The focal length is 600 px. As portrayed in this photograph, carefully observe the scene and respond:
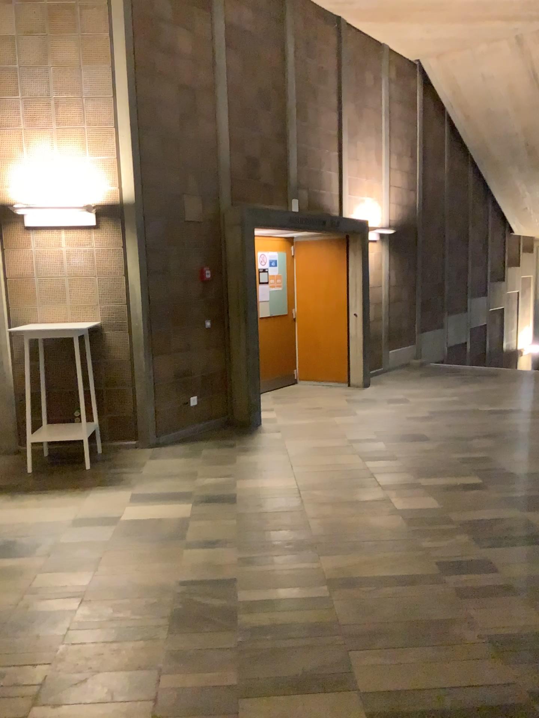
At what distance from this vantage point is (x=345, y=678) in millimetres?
2297

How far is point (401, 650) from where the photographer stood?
2.44 m

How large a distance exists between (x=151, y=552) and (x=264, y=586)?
0.74 m

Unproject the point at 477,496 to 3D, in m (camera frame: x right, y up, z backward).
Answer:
(1.42, -0.99, -4.05)

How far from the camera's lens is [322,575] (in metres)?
3.08

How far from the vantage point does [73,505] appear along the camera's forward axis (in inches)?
160

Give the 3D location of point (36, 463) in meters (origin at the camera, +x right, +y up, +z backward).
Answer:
(-1.89, -0.91, -4.86)

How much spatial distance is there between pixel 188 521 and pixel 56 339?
82.8 inches

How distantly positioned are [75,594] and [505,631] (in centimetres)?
200

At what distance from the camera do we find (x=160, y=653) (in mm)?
2473

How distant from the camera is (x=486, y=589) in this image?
2.89m

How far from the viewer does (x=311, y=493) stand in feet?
13.9

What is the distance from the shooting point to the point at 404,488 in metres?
4.27

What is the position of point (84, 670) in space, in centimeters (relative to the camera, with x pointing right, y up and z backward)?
(-73, -127, -237)

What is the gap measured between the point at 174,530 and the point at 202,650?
3.99 ft

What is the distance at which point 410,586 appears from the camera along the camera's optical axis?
2938 millimetres
